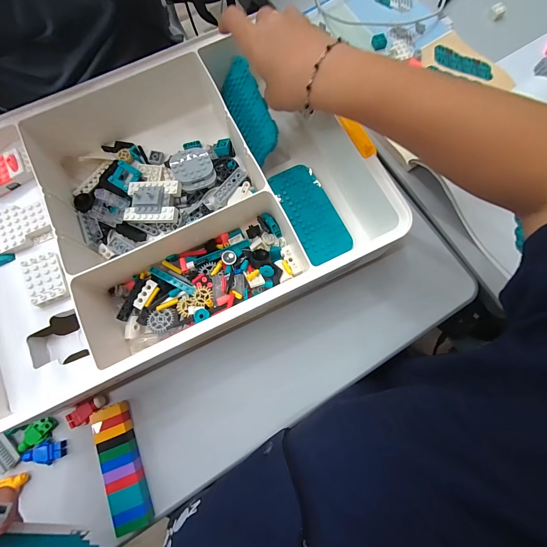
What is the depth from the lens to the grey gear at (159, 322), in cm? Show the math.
Edges: (146, 321), (176, 321)
Actual size across the line of sight ≈ 3.1 cm
Size in pixels = 176 − 146 = 30 px
Focal length ≈ 290 px
Depth = focal length × actual size ÷ size in pixels = 290 × 3.1 ÷ 30 = 30.0 cm
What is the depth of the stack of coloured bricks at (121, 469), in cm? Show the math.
Edges: (107, 406), (136, 532)
Actual size across the line of sight ≈ 13.1 cm
Size in pixels = √((136 − 107)² + (532 − 406)²) = 129 px
Depth = focal length × actual size ÷ size in pixels = 290 × 13.1 ÷ 129 = 29.4 cm
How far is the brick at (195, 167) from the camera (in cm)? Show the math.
Edges: (185, 149), (198, 190)
Actual size across the line of sight ≈ 5.2 cm
Size in pixels = √((198 − 185)² + (190 − 149)²) = 43 px
Depth = focal length × actual size ÷ size in pixels = 290 × 5.2 ÷ 43 = 35.1 cm
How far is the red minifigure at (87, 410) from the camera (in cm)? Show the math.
Edges: (102, 395), (69, 427)
Actual size across the line of sight ≈ 4.9 cm
Size in pixels = √((102 − 69)² + (427 − 395)²) = 46 px
Depth = focal length × actual size ÷ size in pixels = 290 × 4.9 ÷ 46 = 30.9 cm
